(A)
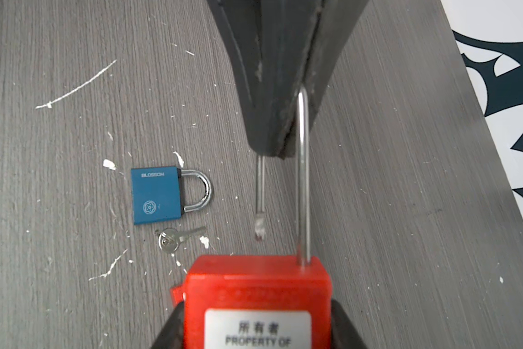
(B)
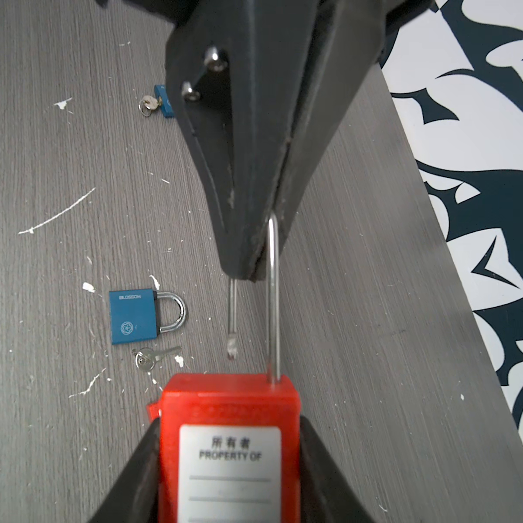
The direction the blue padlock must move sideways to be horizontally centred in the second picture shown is right.
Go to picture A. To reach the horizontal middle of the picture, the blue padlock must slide right.
